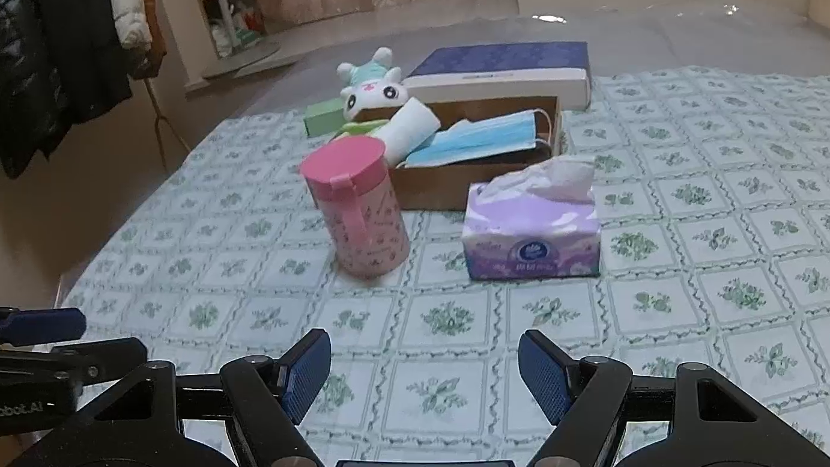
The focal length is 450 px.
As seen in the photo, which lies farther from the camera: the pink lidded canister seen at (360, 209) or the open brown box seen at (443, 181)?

open brown box

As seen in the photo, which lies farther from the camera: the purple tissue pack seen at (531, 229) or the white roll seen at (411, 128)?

white roll

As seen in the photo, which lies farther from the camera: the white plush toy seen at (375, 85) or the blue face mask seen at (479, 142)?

white plush toy

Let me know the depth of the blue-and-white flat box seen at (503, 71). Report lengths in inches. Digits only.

31.4

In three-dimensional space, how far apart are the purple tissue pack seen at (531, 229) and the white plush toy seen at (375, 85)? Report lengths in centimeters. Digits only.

49.0

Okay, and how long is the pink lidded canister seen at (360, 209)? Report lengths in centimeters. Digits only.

16.2

